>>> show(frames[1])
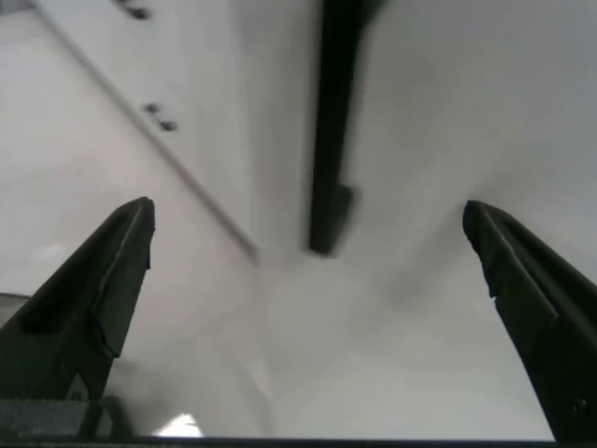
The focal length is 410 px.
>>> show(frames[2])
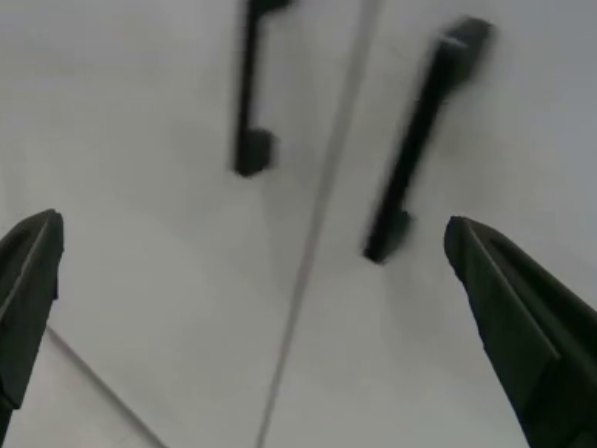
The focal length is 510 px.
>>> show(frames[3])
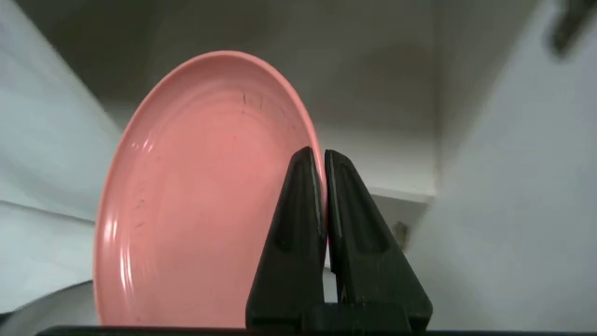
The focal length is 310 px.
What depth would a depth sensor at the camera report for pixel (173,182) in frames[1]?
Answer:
97.4 centimetres
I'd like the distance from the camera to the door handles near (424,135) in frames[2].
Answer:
18.9 centimetres
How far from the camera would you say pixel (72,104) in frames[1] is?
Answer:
118.9 centimetres
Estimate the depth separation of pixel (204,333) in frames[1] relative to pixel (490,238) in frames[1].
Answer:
61.6 centimetres
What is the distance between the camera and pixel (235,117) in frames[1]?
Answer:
58.0 centimetres
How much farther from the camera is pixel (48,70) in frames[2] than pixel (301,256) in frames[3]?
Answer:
28.9 centimetres
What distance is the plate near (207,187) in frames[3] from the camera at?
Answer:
16.5 centimetres
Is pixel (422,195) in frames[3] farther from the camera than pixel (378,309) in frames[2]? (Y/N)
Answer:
Y
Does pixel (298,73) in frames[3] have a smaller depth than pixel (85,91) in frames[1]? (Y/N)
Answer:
Y
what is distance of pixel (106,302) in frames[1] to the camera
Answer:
8.7 centimetres
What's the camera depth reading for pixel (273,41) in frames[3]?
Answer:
50.1 centimetres
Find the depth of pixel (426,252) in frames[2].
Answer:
23.8 centimetres
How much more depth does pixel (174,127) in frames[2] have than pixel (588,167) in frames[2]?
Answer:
12.1 centimetres
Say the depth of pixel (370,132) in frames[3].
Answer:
38.0 centimetres
